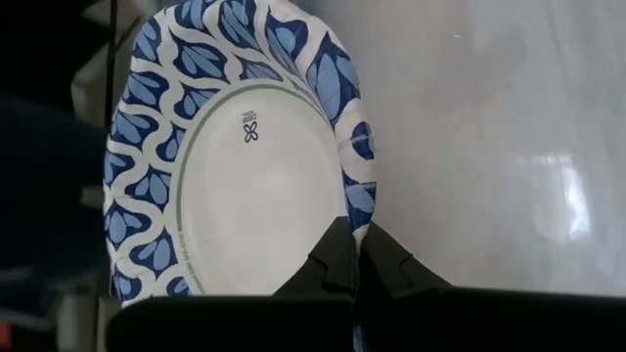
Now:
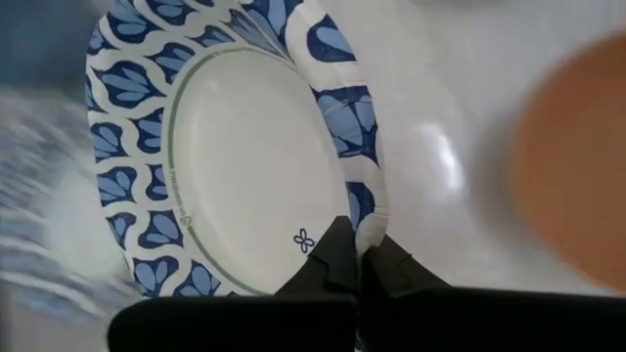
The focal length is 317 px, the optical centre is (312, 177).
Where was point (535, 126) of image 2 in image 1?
out of view
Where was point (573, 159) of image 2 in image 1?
out of view
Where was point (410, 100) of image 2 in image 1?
out of view
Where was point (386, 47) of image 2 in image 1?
out of view
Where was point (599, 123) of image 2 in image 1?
out of view
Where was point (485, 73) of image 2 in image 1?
out of view
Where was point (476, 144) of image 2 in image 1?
out of view
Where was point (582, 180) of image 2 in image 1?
out of view
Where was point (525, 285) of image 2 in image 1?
out of view
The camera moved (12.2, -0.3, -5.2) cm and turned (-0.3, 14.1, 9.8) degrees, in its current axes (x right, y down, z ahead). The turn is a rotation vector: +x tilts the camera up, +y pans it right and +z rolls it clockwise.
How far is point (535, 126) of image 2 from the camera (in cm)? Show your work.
Same point in image 1: out of view, so can't triangulate
Depth by eye ≈ 24.1 cm
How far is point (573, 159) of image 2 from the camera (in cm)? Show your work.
Same point in image 1: out of view, so can't triangulate
Depth by eye ≈ 23.4 cm
